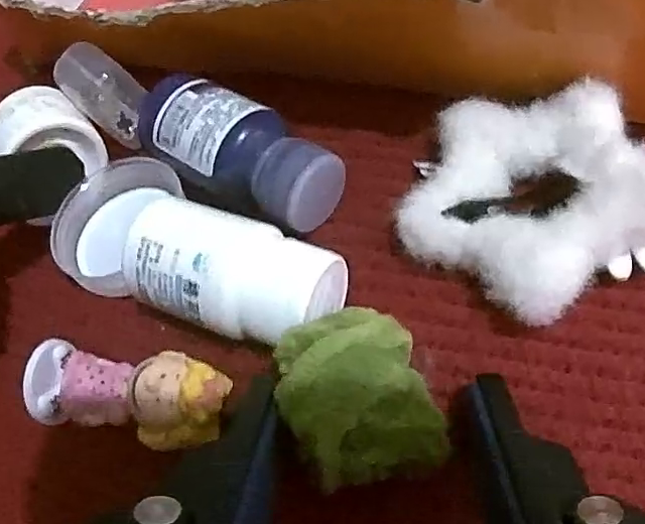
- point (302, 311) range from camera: 12.3 centimetres
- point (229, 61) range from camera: 18.4 centimetres
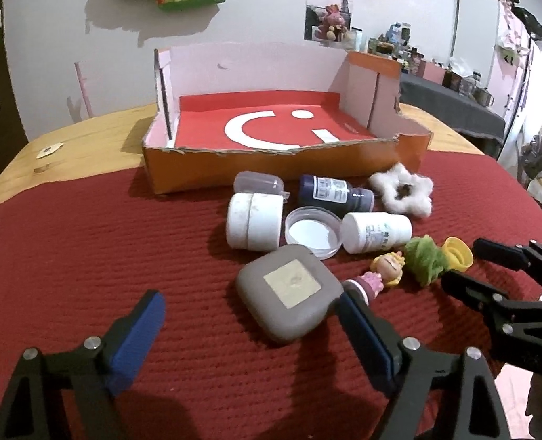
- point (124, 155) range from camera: 25.2 centimetres
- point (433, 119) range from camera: 49.3 centimetres
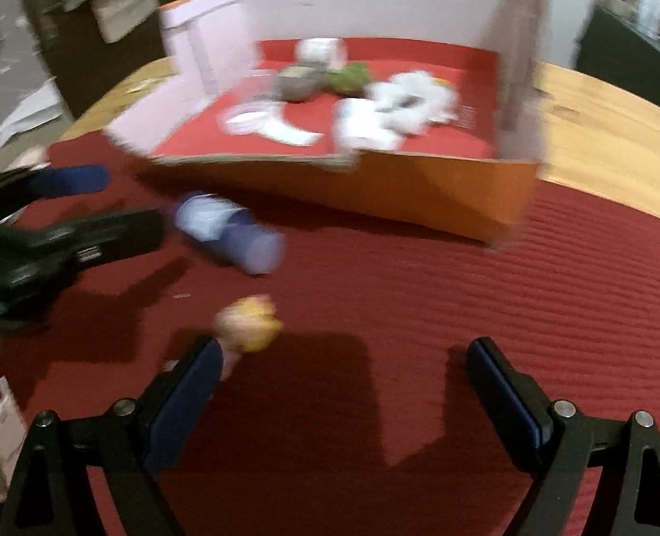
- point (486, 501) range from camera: 8.8 centimetres
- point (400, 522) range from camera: 9.0 centimetres
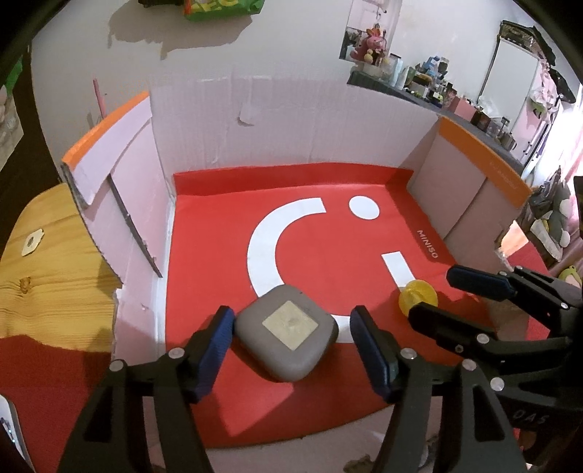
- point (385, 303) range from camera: 15.1 centimetres
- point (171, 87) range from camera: 11.0 centimetres
